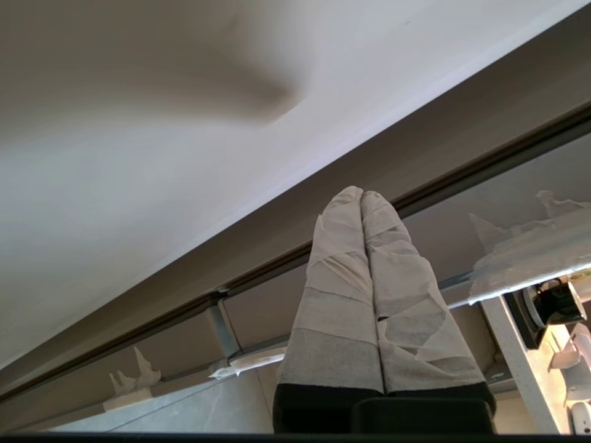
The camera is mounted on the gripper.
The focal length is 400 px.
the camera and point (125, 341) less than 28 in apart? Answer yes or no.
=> yes
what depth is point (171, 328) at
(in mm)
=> 360 mm
